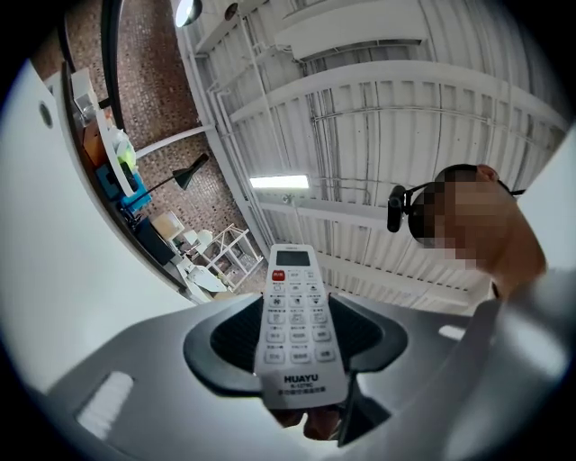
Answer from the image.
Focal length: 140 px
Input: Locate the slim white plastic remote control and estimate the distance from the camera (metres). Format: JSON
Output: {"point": [292, 307], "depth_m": 0.10}
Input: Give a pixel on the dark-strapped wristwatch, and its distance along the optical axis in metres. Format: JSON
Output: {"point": null, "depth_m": null}
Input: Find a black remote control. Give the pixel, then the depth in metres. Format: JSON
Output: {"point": null, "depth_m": null}
